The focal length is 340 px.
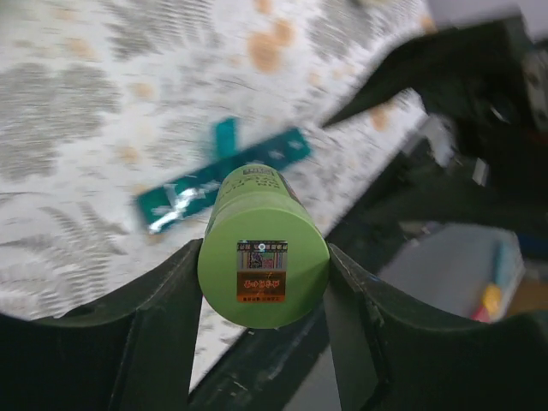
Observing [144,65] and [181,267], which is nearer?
[181,267]

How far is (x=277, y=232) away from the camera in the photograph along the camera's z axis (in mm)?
121

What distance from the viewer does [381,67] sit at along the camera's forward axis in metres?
0.230

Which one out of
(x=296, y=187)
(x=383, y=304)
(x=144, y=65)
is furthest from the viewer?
(x=296, y=187)

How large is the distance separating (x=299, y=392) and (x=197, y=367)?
166 mm

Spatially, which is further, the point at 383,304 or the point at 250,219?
the point at 250,219

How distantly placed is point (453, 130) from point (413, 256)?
1.269 feet

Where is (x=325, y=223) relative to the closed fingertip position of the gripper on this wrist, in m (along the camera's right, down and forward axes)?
(0.081, 0.003, 0.309)

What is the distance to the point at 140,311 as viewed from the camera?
0.073m

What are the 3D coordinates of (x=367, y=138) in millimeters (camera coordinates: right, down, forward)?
(150, -105, 501)

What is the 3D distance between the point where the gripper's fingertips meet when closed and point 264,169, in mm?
52

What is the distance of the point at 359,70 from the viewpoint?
48.3 cm

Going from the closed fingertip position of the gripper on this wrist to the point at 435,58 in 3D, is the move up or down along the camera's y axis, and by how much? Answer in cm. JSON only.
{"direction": "up", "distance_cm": 10.1}

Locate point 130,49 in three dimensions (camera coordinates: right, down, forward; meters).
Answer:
(-0.124, -0.145, 0.302)

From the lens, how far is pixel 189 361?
116 millimetres

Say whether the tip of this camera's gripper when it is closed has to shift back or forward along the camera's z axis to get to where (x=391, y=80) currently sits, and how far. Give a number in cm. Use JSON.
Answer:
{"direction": "forward", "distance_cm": 5.5}

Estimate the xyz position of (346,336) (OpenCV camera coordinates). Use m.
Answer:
(0.024, 0.038, 0.101)

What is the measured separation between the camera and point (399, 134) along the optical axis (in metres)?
0.547

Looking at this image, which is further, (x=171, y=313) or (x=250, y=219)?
(x=250, y=219)

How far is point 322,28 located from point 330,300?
416 millimetres

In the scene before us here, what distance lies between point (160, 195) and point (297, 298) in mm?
209

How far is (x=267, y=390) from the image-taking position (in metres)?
0.414

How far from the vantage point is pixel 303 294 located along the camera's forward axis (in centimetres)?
12.8

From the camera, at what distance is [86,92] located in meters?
0.284

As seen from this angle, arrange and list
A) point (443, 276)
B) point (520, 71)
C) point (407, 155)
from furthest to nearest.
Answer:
1. point (443, 276)
2. point (407, 155)
3. point (520, 71)

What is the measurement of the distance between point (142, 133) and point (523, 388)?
0.324 m

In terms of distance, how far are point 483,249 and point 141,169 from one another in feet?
2.507
